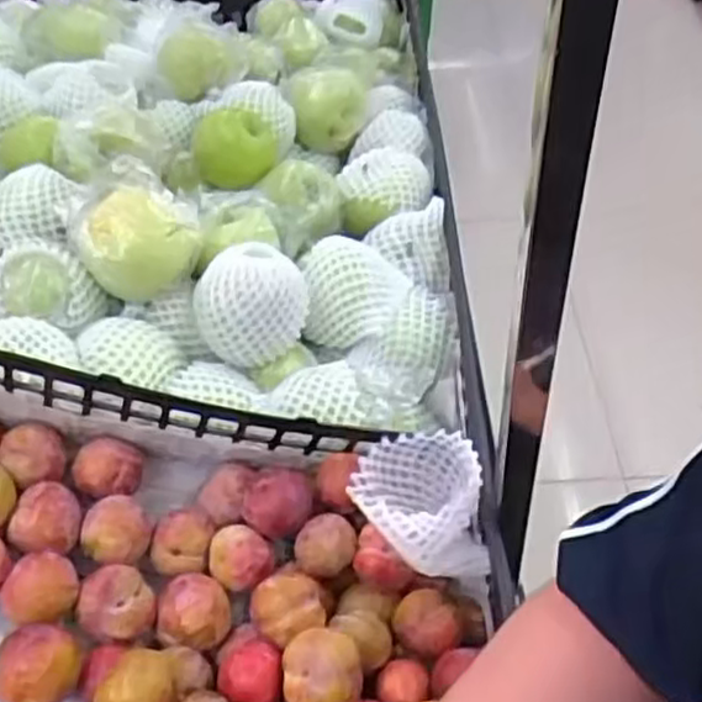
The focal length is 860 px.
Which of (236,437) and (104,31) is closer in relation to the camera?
(236,437)

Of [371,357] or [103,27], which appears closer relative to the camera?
[371,357]

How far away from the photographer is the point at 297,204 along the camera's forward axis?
0.74 m

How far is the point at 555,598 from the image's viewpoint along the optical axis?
1.368 ft

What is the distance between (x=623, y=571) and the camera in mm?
394

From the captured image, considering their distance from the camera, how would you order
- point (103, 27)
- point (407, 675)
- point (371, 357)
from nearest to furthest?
point (407, 675), point (371, 357), point (103, 27)

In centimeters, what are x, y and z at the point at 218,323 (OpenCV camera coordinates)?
(-9.5, -2.0, 62.1)

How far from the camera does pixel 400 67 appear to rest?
1013 mm

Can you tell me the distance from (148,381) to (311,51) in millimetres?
528

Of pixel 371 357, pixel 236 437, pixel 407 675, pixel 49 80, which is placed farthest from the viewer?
pixel 49 80

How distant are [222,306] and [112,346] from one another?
0.278 feet

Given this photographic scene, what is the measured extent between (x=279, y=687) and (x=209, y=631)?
0.07 metres

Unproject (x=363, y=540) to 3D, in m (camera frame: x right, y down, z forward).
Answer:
(0.008, 0.122, 0.552)

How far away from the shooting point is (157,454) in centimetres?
61.0

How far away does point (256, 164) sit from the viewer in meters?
0.80

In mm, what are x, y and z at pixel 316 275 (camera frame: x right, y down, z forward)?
(-27, -59, 675)

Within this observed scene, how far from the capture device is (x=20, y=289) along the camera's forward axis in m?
0.62

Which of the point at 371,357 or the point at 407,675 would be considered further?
the point at 371,357

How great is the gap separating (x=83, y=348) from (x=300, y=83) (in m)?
0.42

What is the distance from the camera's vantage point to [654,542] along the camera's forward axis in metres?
0.38

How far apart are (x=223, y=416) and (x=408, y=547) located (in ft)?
0.46

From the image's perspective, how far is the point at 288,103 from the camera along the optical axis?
2.855ft

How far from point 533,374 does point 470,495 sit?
0.08 m
